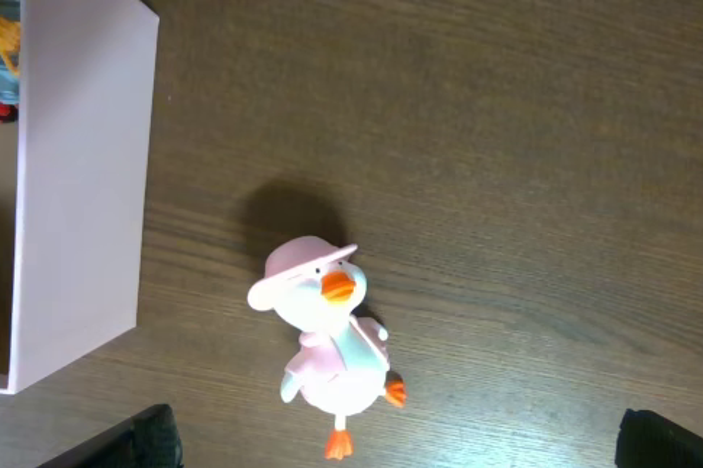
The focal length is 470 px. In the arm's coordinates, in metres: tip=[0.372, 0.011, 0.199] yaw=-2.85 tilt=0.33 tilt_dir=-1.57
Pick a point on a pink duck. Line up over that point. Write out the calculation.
Pink duck: at (325, 341)
Spot straight below the gripper: (373, 278)
Offset right in the picture ≈ -0.027 m
Offset up in the picture ≈ -0.028 m
Picture right, in the arm's axes = (cos(yaw), sin(yaw)) = (cos(-2.85), sin(-2.85)) = (-0.958, -0.287)
Picture up, in the arm's axes = (-sin(yaw), cos(yaw)) = (0.287, -0.958)
Move = offset right × picture right + offset up × picture up = -0.027 × (-0.958, -0.287) + (-0.028) × (0.287, -0.958) = (0.018, 0.035) m
Goal = tip + move = (0.372, 0.011) + (0.018, 0.035) = (0.390, 0.046) m
Distance to move = √(0.018² + 0.035²) = 0.039 m
Lined up to begin with (within 0.02 m)? 0.039 ≥ 0.02, so no
